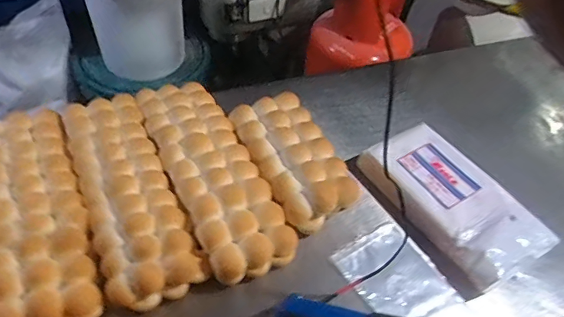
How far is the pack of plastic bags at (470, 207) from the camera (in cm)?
78.5
